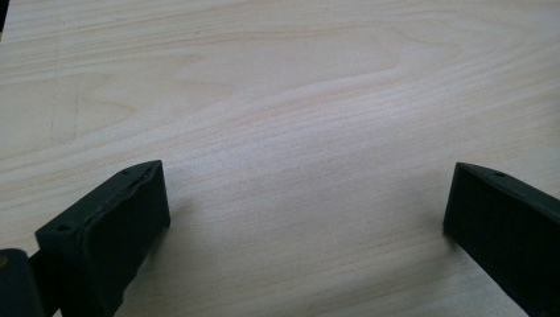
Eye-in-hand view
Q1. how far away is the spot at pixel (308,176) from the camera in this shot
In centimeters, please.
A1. 10.3

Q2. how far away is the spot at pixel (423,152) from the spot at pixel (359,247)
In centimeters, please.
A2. 4.5

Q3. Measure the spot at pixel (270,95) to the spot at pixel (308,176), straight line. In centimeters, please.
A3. 3.9

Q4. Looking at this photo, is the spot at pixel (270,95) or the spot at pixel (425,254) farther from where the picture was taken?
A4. spot at pixel (270,95)

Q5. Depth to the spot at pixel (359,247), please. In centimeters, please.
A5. 9.2

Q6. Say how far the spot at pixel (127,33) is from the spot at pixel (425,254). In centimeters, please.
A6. 15.7

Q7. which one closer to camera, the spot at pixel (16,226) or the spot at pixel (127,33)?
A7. spot at pixel (16,226)

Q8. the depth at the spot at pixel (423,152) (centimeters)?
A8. 10.8

